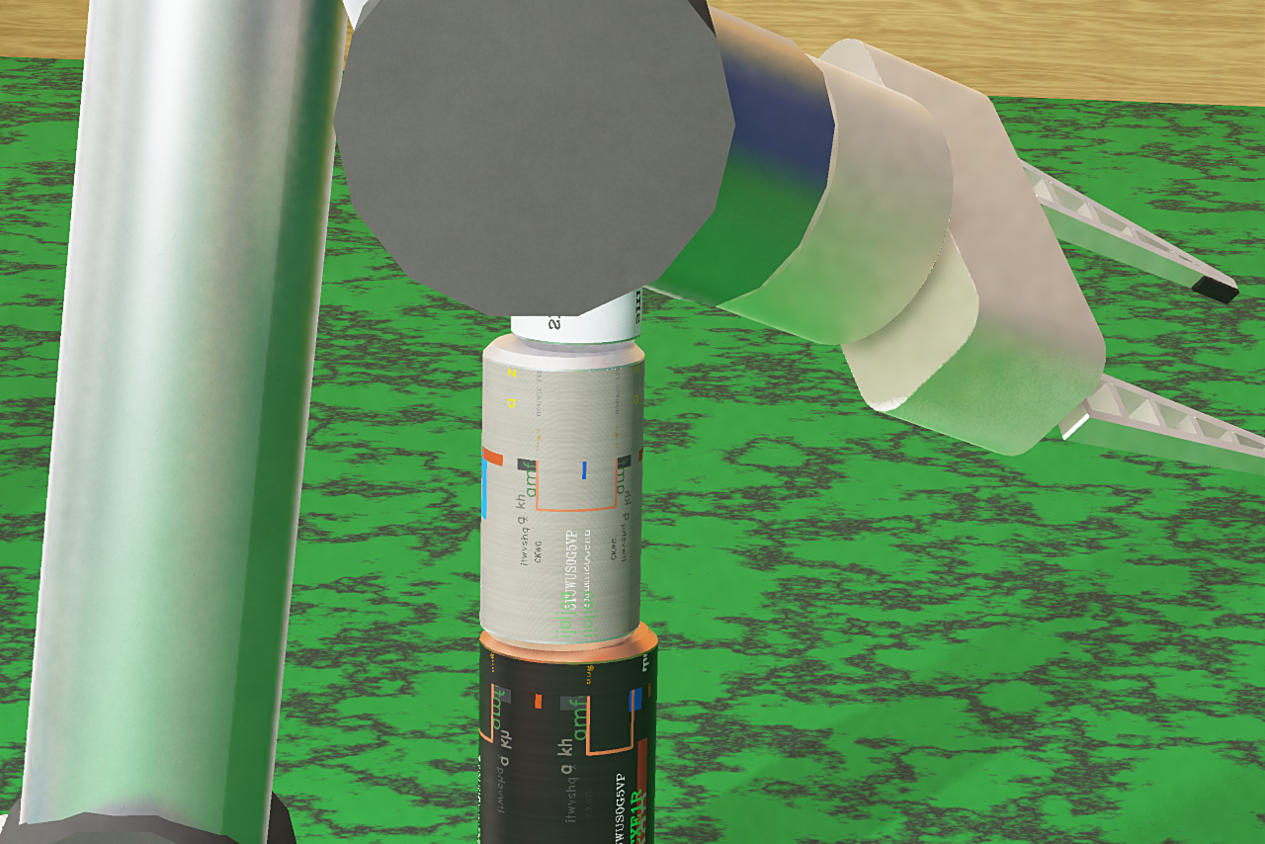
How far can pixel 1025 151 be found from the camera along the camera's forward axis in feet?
13.294

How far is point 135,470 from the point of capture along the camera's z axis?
123.9 centimetres

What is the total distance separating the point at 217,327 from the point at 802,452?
1569mm

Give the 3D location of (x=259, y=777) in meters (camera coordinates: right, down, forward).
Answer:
(-0.111, 0.106, 1.280)

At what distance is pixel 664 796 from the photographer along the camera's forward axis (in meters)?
2.050

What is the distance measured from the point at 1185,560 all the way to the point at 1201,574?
0.107 ft

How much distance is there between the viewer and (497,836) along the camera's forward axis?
1783 millimetres

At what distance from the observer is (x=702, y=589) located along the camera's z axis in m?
2.433

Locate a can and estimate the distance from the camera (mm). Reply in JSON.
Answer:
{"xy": [561, 495], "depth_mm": 1736}

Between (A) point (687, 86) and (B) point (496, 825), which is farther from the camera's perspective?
(B) point (496, 825)

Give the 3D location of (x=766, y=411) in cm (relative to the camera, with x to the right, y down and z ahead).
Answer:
(9.0, -0.7, 290.0)

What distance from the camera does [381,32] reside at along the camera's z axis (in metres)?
1.030

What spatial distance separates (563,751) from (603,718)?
0.069 ft

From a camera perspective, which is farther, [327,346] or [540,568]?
[327,346]

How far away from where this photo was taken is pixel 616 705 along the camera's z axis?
1764 mm

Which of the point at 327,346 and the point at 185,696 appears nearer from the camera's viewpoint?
the point at 185,696

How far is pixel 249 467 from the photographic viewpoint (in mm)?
1246

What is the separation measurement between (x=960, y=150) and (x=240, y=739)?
0.281 metres
